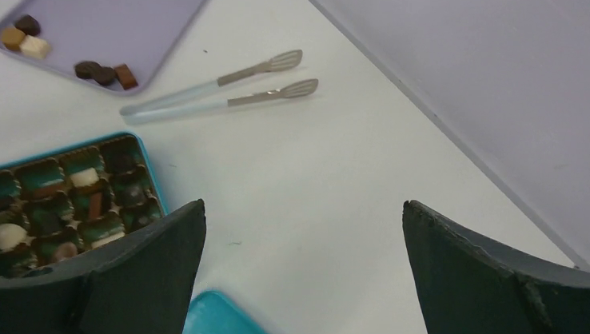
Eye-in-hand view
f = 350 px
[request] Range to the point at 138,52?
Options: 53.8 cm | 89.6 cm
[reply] 53.8 cm
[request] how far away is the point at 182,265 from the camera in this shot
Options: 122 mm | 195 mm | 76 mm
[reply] 122 mm
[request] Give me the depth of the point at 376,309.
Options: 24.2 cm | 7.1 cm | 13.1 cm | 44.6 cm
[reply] 44.6 cm
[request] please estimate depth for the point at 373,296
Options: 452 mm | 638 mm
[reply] 452 mm
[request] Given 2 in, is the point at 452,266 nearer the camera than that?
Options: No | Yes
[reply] No
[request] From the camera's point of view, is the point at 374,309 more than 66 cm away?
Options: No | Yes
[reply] No
